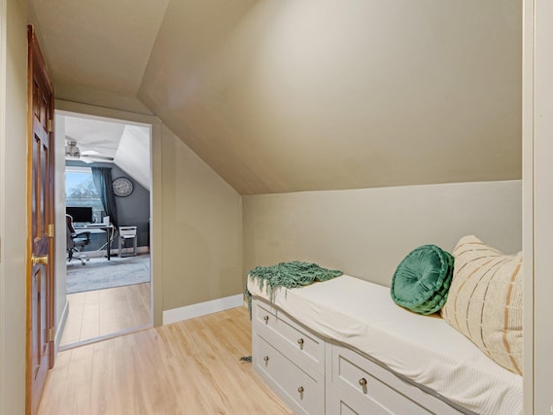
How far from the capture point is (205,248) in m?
2.90

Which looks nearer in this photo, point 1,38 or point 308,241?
point 1,38

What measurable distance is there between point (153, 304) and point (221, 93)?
84.1 inches

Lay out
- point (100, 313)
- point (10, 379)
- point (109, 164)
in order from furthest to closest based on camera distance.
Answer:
1. point (109, 164)
2. point (100, 313)
3. point (10, 379)

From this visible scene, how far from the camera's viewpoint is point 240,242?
3155 mm

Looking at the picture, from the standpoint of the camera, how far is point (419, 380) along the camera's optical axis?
0.94m

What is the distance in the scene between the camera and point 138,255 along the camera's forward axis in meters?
6.58

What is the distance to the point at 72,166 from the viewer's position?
6.40 metres

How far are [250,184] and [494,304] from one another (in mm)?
2177

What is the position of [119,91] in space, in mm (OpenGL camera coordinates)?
(-1536, 1124, -2397)

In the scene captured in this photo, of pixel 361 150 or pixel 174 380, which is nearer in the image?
pixel 361 150

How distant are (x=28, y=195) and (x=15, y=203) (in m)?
0.22

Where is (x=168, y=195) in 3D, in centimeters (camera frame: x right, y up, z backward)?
(-115, 12, -264)

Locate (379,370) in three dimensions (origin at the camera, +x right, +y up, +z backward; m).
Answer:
(0.43, -0.68, -1.09)

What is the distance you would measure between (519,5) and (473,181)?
2.47 feet

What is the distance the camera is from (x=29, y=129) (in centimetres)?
127

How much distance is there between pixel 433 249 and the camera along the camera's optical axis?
128cm

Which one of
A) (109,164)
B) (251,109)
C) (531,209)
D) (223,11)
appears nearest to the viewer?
(531,209)

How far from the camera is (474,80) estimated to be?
37.9 inches

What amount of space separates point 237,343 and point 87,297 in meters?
2.53

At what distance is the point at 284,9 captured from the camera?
1.17 meters

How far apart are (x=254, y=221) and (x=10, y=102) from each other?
219 cm

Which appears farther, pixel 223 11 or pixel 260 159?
pixel 260 159
